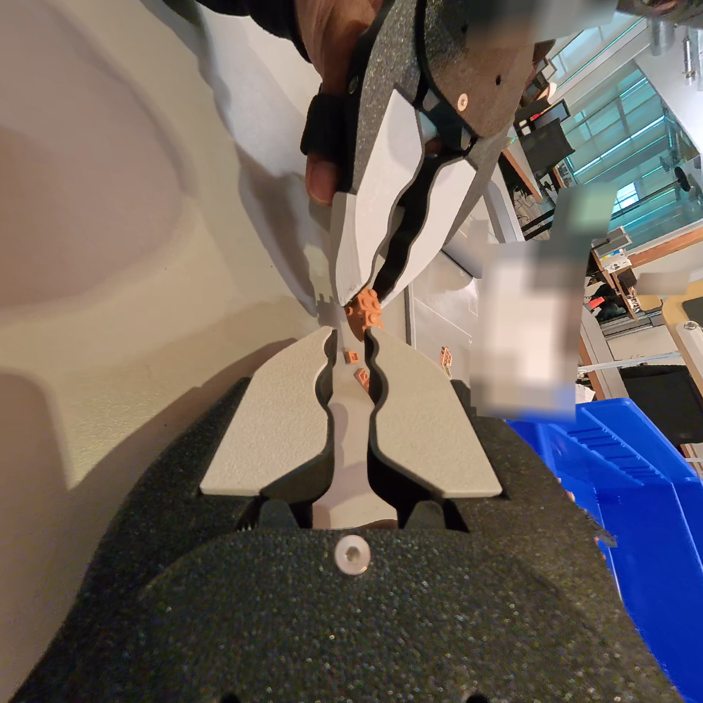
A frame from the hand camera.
A straight line from the surface at x=238, y=54 to the surface at x=139, y=85 would be 10.3 cm long.
In this image, the depth of the surface at x=661, y=165 is roughly 490.5 cm.
The surface at x=19, y=523 has a depth from the camera of 8.2 cm.
The additional distance from the camera to the surface at x=313, y=220, beyond the surface at x=408, y=248, is 5.0 cm.
The straight-line distance between the surface at x=19, y=523 and the surface at x=661, y=165 is 779.0 cm.
From the lens, the surface at x=139, y=85 is about 15.1 cm away.
The distance between the lens and the surface at x=238, y=54 is 21.3 cm.
The surface at x=324, y=64 appears at a camera distance of 13.4 cm.
